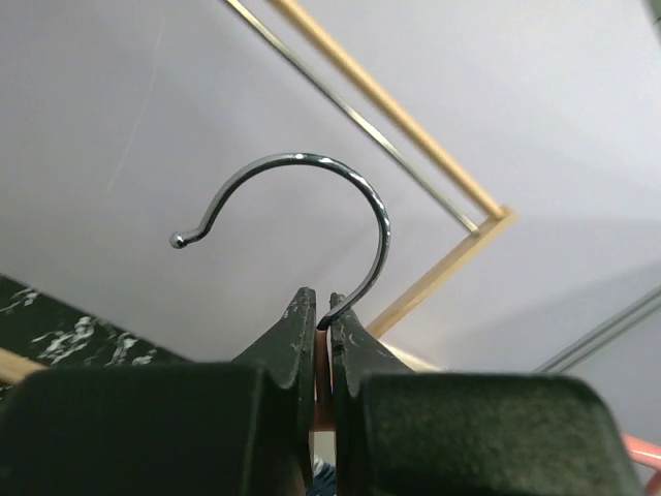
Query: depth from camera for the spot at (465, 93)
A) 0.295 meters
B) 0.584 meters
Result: B
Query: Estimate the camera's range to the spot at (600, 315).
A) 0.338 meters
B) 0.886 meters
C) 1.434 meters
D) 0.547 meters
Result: B
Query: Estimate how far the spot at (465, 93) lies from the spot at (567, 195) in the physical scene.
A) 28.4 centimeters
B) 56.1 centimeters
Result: A
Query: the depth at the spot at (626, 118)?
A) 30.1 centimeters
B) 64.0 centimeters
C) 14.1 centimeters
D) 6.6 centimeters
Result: B
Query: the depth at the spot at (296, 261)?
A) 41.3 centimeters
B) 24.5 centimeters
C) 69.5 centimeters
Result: C
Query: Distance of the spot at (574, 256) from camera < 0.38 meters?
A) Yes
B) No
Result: B
